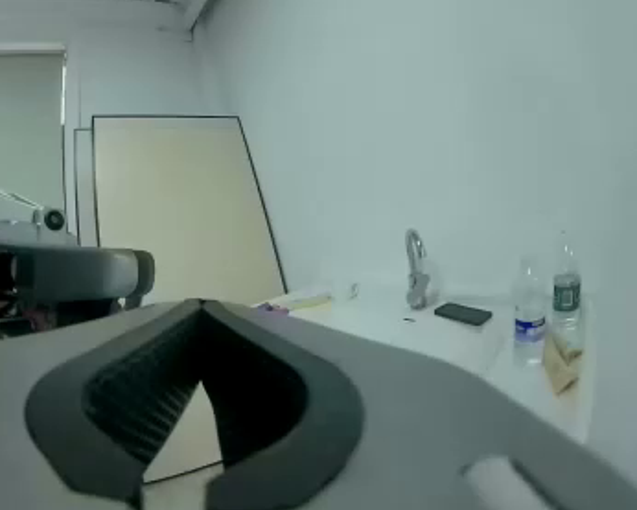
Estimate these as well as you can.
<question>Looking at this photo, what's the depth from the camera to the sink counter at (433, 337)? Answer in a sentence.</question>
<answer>The sink counter at (433, 337) lies at roughly 85.5 cm from the camera.</answer>
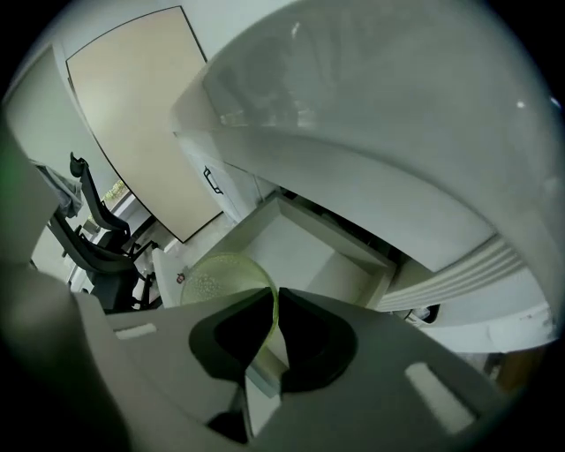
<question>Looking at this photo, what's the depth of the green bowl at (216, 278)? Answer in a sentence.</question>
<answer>The green bowl at (216, 278) lies at roughly 12.1 cm from the camera.</answer>
